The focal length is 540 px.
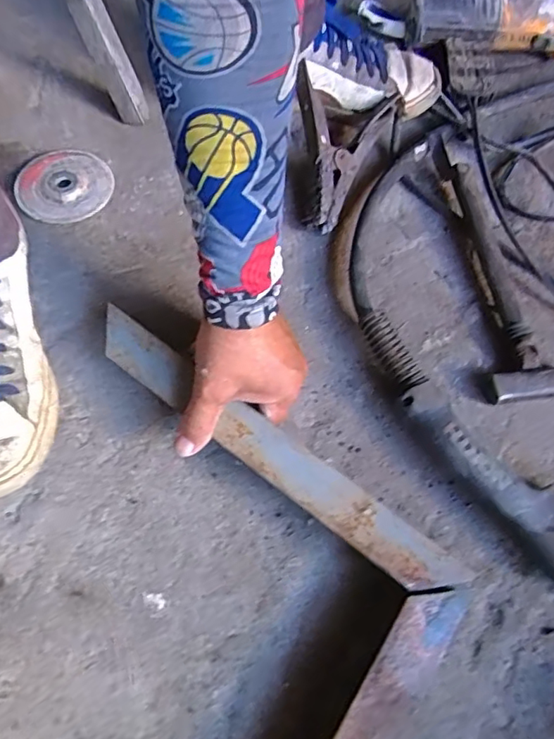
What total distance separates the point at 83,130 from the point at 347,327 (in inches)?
14.67

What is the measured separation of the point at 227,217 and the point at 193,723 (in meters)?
0.334

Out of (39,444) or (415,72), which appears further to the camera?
(415,72)

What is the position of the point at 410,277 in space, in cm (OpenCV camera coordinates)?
(13.5, -9.2, 53.4)

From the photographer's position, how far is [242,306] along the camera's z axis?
361 mm

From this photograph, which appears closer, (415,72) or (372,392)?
(372,392)

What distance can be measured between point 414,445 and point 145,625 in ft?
0.809

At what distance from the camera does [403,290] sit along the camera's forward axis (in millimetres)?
525

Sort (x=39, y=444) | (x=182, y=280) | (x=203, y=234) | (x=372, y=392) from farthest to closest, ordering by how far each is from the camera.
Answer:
(x=182, y=280)
(x=372, y=392)
(x=39, y=444)
(x=203, y=234)

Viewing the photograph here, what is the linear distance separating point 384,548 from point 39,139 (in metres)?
0.545

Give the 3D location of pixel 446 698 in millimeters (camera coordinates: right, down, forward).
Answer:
(119, 229, 375)

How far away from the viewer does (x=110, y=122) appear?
614 millimetres

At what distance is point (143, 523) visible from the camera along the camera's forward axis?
17.04 inches

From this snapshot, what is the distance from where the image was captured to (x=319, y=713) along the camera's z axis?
36.2cm

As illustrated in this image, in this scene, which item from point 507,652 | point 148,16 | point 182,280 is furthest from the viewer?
point 182,280

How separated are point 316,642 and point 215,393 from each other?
0.192m

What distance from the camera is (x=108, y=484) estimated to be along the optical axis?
1.464 ft

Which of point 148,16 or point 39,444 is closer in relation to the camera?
point 148,16

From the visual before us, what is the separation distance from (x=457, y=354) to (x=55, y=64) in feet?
1.877

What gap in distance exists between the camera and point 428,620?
1.189ft

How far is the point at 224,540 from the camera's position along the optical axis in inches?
16.77

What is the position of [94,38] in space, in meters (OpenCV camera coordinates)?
(-0.182, -0.333, 0.558)

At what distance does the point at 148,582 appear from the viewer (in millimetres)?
415
